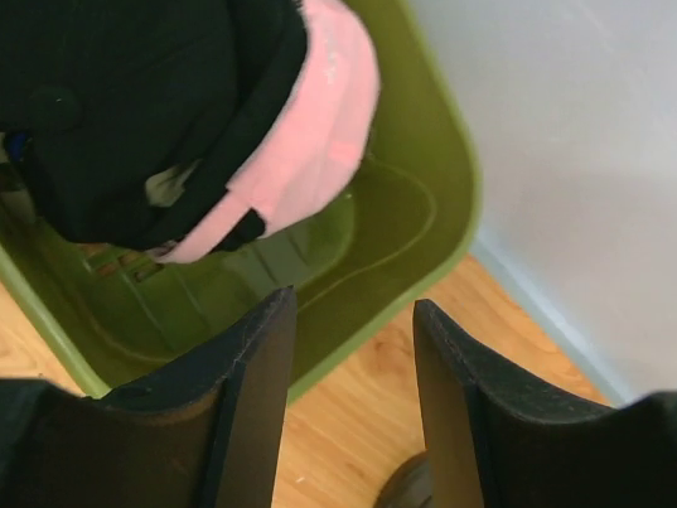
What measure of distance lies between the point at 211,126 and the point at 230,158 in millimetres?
22

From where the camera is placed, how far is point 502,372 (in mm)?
88

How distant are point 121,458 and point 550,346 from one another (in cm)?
63.6

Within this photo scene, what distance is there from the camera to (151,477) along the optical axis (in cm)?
5.6

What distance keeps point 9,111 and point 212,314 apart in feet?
0.753

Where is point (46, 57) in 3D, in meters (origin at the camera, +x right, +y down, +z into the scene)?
(-0.104, -0.070, 0.175)

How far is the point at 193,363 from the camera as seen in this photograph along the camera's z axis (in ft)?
0.300

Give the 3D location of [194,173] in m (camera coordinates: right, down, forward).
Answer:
(-0.078, -0.044, 0.271)

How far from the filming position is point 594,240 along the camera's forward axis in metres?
0.472

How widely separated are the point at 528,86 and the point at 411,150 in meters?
0.106

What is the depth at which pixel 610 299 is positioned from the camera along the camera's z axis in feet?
1.743

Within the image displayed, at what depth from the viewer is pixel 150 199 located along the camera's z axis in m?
0.283

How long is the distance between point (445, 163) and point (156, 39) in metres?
0.221

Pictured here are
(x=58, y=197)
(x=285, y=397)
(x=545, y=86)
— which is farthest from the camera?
(x=545, y=86)

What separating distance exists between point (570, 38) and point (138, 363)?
0.381 meters

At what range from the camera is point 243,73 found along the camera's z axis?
24.5 cm

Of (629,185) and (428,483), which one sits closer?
(629,185)

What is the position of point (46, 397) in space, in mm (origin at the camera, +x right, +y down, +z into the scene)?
(-22, 11, 38)

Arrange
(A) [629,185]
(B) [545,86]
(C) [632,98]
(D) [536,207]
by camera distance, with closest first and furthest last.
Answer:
(C) [632,98], (B) [545,86], (A) [629,185], (D) [536,207]

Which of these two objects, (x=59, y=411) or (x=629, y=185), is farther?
(x=629, y=185)

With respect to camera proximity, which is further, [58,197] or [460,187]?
[460,187]

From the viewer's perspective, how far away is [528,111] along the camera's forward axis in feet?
1.300

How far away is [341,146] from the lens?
31.4 cm
